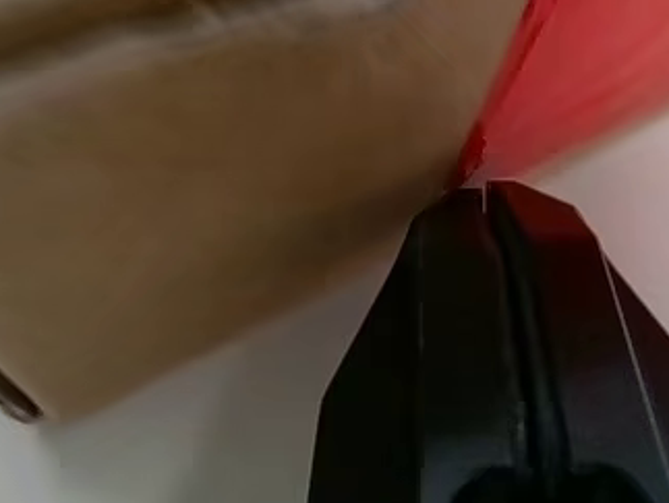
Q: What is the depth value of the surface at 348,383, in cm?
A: 6.4 centimeters
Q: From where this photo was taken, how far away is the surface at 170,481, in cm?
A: 8.5 centimeters
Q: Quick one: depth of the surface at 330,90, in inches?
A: 2.4 inches
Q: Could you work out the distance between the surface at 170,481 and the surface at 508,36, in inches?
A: 2.1 inches
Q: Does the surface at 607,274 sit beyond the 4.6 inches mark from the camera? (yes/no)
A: no
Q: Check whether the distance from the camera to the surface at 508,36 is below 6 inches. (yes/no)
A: yes
